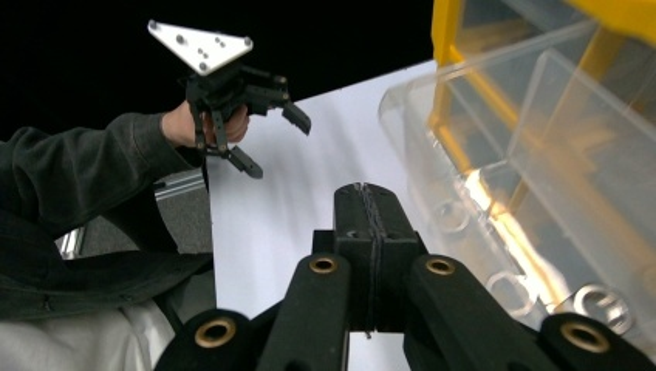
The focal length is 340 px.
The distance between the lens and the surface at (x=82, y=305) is 41.0 cm.
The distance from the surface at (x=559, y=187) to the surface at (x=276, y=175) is 37.8 cm.
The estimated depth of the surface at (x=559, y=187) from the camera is 19.8 cm.
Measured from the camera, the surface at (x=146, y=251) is 58.2 cm away.
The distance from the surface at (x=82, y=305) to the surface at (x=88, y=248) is 98.6 cm.
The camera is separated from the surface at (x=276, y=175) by 50.8 cm.
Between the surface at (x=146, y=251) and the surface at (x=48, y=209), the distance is 18.7 cm.
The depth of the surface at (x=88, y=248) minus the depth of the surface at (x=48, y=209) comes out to 79.4 cm.
